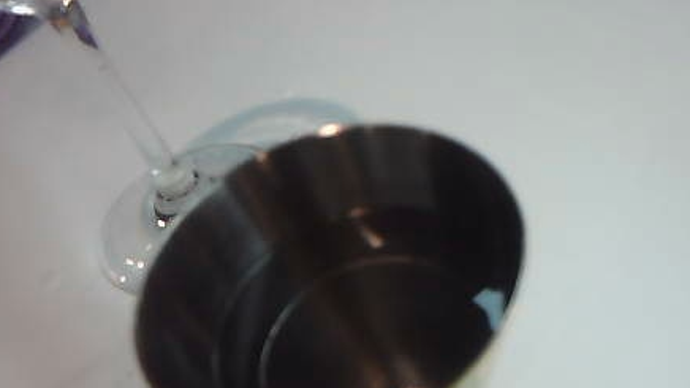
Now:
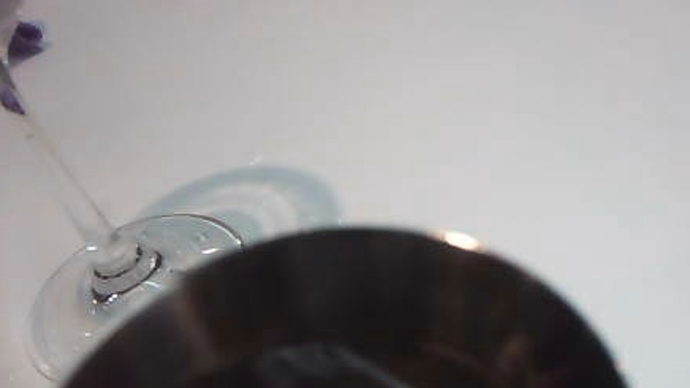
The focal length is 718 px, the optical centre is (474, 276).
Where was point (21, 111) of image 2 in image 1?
[94, 45]
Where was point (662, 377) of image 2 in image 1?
[665, 263]
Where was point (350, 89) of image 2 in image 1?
[371, 24]
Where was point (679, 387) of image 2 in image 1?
[680, 270]
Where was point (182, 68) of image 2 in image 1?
[212, 13]
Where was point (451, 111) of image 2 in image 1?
[467, 40]
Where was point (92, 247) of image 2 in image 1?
[156, 172]
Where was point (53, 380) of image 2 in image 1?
[129, 290]
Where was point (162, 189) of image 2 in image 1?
[206, 123]
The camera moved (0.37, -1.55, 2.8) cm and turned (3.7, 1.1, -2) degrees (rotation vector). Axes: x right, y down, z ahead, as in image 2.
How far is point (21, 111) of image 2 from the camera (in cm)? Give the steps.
Same point in image 1: (94, 45)
Lens distortion: small
With the camera's turn undone = (94, 45) rotated by (-3.7, -1.1, 2) degrees = (91, 80)
Parallax in x = 91 - 21 = 70 px
Pixels from centre = 91 - 474 = -383 px
Depth = (focal length · move right - pixels from centre · move ahead) / parallax = (718 · 0.37 - (-383) · 2.8) / 70 = (265.66 - (-1072.4)) / 70 = 1338.06 / 70 = 19.1 cm
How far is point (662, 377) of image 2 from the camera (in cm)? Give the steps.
Same point in image 1: (665, 263)
Lens distortion: small
With the camera's turn undone = (665, 263) rotated by (-3.7, -1.1, 2) degrees = (650, 316)
Parallax in y = 316 - 377 = -61 px
Pixels from centre = 316 - 276 = 40 px
Depth = (focal length · move down - pixels from centre · move ahead) / parallax = (718 · (-1.55) - 40 · 2.8) / (-61) = (-1112.9 - 112) / (-61) = -1224.9 / (-61) = 20.1 cm
